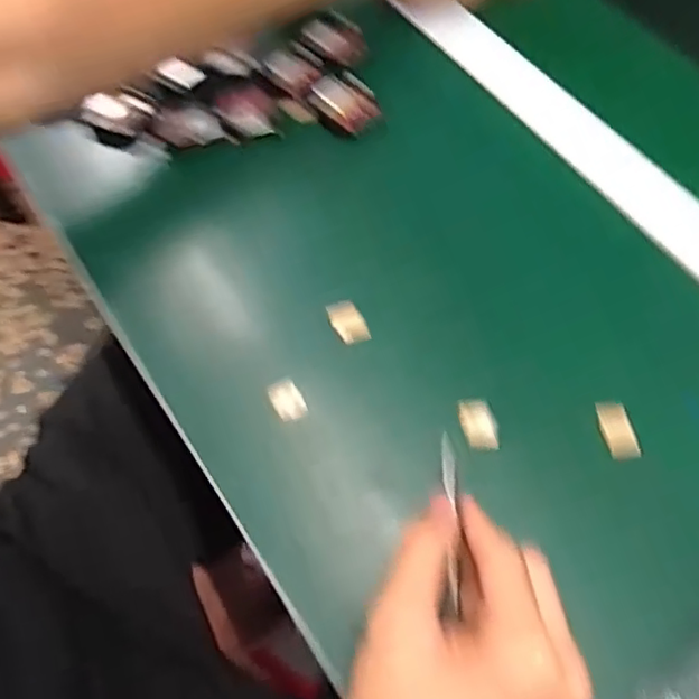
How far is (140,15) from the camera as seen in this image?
0.391 meters

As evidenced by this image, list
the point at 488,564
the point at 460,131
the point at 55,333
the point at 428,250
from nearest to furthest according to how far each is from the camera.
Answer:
the point at 488,564 → the point at 460,131 → the point at 428,250 → the point at 55,333

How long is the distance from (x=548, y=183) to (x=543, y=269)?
7.0 centimetres

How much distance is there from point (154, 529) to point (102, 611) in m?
0.066

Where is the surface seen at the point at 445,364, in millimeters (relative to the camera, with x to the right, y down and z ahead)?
(79, 12, 572)

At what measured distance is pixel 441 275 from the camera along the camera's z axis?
53.9cm

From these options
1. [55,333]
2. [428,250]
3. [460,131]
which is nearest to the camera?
[460,131]

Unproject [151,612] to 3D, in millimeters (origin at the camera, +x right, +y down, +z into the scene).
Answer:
(-143, 190, 499)

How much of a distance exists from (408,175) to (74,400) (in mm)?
324

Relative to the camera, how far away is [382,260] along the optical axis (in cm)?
53.4

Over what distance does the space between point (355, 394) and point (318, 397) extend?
0.032 m

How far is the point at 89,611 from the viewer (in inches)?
19.24

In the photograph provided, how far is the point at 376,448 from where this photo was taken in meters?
0.600

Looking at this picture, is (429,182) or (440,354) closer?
(429,182)

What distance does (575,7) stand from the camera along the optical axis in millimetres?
530

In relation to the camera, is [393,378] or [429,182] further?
[393,378]

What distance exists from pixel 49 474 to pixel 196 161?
274mm

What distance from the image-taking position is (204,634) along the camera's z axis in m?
0.501

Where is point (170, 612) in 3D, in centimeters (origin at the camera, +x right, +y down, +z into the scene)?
(-13.0, 19.1, 50.2)

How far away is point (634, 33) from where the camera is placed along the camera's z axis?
21.00 inches

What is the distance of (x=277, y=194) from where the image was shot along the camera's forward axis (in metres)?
0.498

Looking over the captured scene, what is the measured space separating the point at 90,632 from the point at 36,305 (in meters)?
0.960

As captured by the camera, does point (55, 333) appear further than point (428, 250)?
Yes
